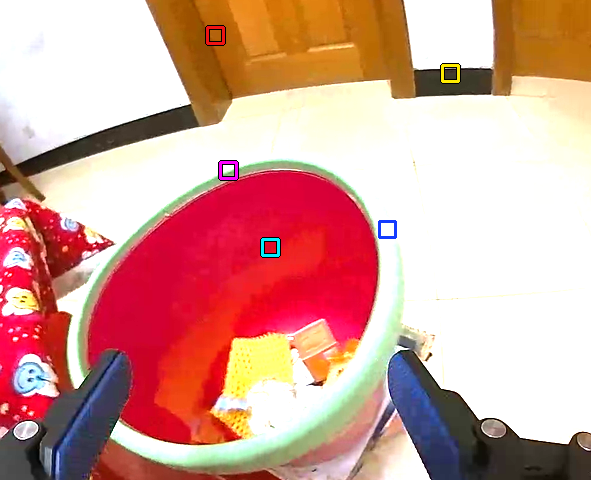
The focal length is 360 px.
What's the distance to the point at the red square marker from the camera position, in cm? 149.7 cm, roughly.
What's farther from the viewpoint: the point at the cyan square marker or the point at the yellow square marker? The point at the yellow square marker is further away.
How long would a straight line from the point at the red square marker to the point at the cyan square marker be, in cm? About 153.7 cm.
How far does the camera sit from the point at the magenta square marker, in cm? Around 31.3 cm.
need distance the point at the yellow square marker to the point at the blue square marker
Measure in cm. It's about 140.0 cm.
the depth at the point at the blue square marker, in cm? Approximately 21.4 cm.
